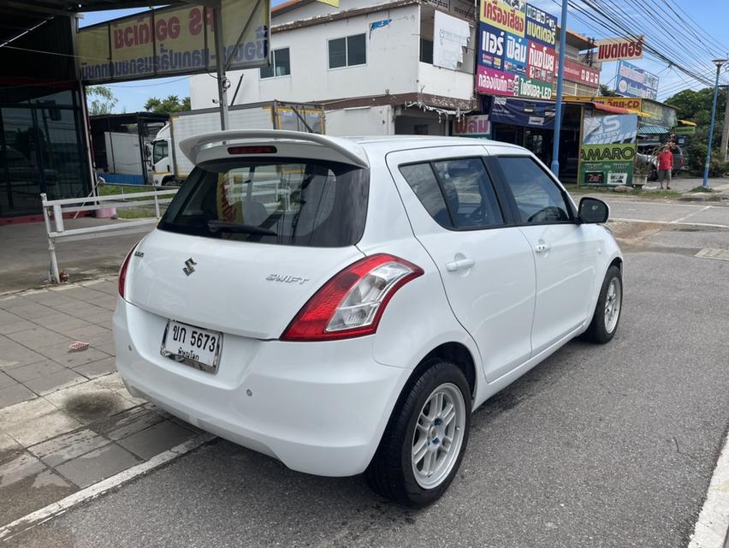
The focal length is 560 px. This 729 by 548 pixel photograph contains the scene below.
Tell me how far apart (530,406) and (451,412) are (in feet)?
3.96

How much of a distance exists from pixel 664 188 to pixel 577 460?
78.0 ft

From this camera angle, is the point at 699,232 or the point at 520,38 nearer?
the point at 699,232

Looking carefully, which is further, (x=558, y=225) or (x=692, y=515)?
(x=558, y=225)

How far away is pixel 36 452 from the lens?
338 centimetres

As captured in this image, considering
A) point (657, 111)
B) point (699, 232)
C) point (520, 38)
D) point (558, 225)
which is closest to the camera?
point (558, 225)

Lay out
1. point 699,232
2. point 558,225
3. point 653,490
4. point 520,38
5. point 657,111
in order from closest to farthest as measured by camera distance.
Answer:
point 653,490 → point 558,225 → point 699,232 → point 520,38 → point 657,111

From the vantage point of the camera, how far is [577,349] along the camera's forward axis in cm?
497

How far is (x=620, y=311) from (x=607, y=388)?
189cm

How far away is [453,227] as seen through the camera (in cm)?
304

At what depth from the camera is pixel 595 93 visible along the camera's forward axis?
117ft

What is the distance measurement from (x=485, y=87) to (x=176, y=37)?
634 inches

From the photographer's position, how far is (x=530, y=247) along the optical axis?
11.7 feet

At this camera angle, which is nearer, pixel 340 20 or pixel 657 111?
pixel 340 20

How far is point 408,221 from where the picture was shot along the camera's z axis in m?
2.76

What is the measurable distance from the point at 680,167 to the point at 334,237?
35.4 metres

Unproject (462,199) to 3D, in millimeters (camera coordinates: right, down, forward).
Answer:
(563, -430, 3238)

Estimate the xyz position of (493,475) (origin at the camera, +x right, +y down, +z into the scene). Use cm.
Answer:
(70, 110, 307)

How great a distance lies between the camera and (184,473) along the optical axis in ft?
10.3

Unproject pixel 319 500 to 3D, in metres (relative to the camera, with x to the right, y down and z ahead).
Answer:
(-0.23, 1.15, 2.87)

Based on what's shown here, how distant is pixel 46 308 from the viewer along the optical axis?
6.22 m

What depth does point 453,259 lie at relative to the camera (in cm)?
288

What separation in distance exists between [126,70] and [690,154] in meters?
35.0
